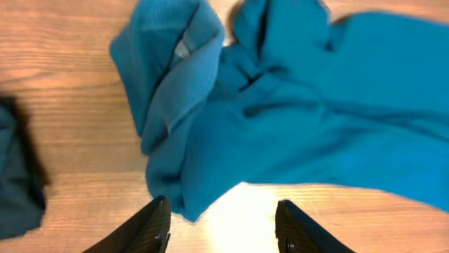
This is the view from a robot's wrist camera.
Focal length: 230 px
1. Do I correct left or right to get aligned with the blue cloth at 309,105?
right
2. how far ahead along the gripper direction is the blue cloth at 309,105
Report lengths in metres. Round it. Leave out the unit.
0.19
